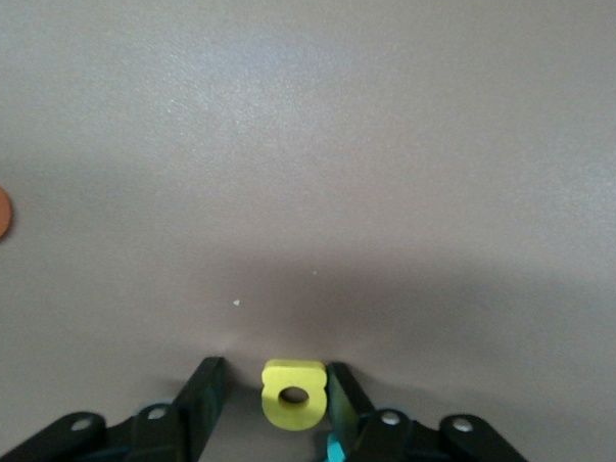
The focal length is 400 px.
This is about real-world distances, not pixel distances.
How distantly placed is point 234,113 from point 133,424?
108 millimetres

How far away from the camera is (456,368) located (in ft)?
0.494

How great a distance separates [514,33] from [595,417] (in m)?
0.147

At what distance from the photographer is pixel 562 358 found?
14.9 cm

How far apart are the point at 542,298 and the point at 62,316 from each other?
7.32 inches

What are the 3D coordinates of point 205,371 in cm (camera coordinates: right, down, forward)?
(-3.7, 5.1, 14.3)

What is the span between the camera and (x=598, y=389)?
0.149m

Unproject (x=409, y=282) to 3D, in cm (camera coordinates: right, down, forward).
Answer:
(3.8, 1.9, 14.9)

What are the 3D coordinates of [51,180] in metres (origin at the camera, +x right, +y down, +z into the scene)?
(-0.099, -0.020, 0.151)

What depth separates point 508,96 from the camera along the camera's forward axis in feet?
0.464

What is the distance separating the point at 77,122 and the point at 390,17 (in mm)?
122

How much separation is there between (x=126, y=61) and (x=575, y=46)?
6.36 inches

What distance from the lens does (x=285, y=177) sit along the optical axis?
0.147m

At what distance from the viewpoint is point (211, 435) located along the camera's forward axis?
0.157m

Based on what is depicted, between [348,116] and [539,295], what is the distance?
0.098 m

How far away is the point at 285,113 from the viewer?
14.5 centimetres

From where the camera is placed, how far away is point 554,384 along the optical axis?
0.150 m

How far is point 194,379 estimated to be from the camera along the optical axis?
137mm
